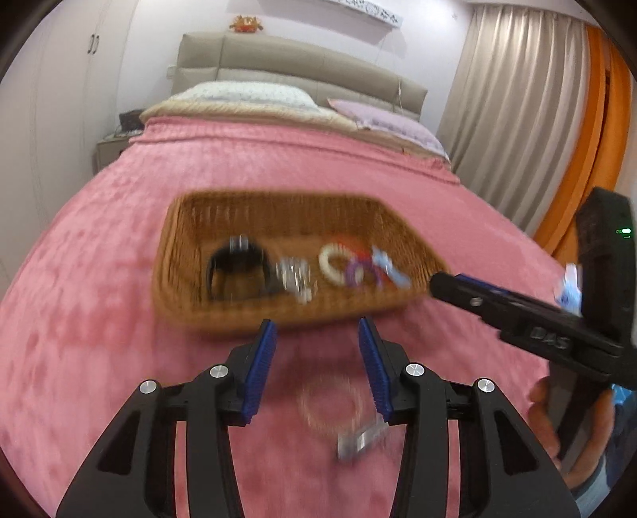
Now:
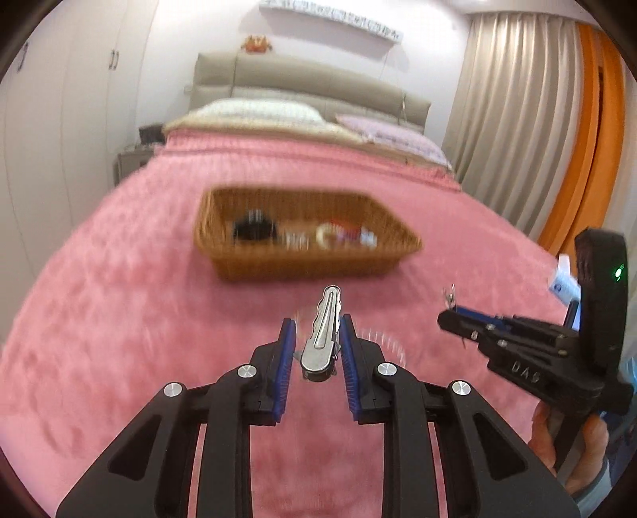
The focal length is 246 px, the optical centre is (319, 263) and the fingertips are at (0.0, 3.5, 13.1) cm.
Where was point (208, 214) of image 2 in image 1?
[170, 245]
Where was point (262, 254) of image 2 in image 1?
[252, 318]
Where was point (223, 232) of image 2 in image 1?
[198, 256]
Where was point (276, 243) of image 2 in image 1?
[268, 276]
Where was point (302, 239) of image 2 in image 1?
[302, 268]
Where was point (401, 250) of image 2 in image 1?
[423, 277]
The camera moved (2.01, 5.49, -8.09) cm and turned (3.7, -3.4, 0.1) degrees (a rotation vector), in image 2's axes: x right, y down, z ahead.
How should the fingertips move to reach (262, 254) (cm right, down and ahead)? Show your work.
Match in image 1: (252, 318)
Lens distortion: small
Corrected for the turn = (252, 318) rotated by (-3.7, 3.4, -0.1) degrees = (267, 334)
Parallax in y = 334 - 254 = 80 px
Pixels from centre = 334 - 263 = 71 px
Depth = (focal length * move down - pixels from centre * move ahead) / parallax = (246 * 5.49 - 71 * (-8.09)) / 80 = (1350.54 - (-574.39)) / 80 = 1924.93 / 80 = 24.1 cm
Right of the camera = (x - centre x) * depth / focal length = (262 - 319) * 24.1 / 246 = -5.6 cm
Down from the camera = (y - centre y) * depth / focal length = (254 - 263) * 24.1 / 246 = -0.9 cm
Offset = (right, down, depth) - fingertips = (-5.6, -0.9, 24.1) - (0.0, 3.5, 13.1) = (-5.6, -4.4, 11.0) cm
Between the fingers? no
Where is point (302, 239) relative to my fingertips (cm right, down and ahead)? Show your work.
Match in image 1: (302, 268)
Lens distortion: small
Corrected for the turn = (302, 268) rotated by (-3.7, 3.4, -0.1) degrees = (317, 284)
Parallax in y = 284 - 239 = 45 px
Pixels from centre = 284 - 263 = 21 px
Depth = (focal length * move down - pixels from centre * move ahead) / parallax = (246 * 5.49 - 21 * (-8.09)) / 45 = (1350.54 - (-169.89)) / 45 = 1520.43 / 45 = 33.8 cm
Right of the camera = (x - centre x) * depth / focal length = (302 - 319) * 33.8 / 246 = -2.3 cm
Down from the camera = (y - centre y) * depth / focal length = (239 - 263) * 33.8 / 246 = -3.3 cm
Offset = (right, down, depth) - fingertips = (-2.3, -3.3, 33.8) - (0.0, 3.5, 13.1) = (-2.3, -6.8, 20.7) cm
Between the fingers? no
